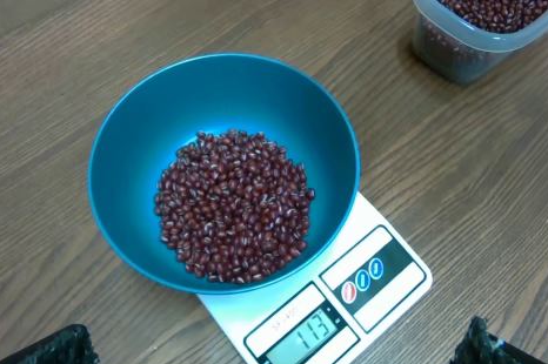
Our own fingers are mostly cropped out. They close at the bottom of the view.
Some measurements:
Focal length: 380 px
For alignment with the teal bowl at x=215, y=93, the direction of travel is left.
The side-to-side move that centers the gripper on the white scale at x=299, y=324 is 13 mm to the right.
In my own camera frame, to point at the teal bowl I have to go up.
Depth-wise, along the approach, the white scale lies in front of the fingers by 143 mm.
